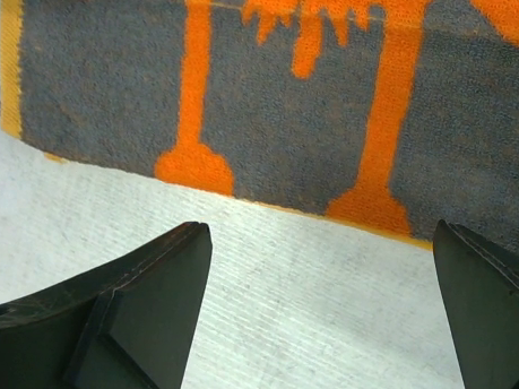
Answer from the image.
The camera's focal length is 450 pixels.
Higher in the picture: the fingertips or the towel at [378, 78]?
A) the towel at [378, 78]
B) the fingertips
A
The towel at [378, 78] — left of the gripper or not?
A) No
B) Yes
A
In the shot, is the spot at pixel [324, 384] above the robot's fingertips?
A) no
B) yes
A
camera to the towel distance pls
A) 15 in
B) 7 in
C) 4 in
B
